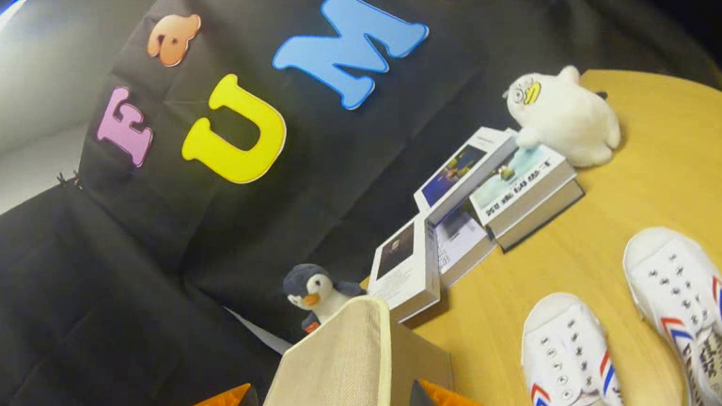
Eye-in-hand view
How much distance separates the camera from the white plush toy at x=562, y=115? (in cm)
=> It's 37.8 cm away.
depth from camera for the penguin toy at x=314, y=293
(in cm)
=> I'd estimate 58.1 cm.
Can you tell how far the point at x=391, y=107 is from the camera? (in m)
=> Roughly 0.799 m.
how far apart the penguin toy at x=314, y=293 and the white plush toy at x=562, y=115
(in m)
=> Straight line: 0.582 m.
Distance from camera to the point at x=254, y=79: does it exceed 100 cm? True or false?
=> false
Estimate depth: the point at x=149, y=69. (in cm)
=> About 82.0 cm.
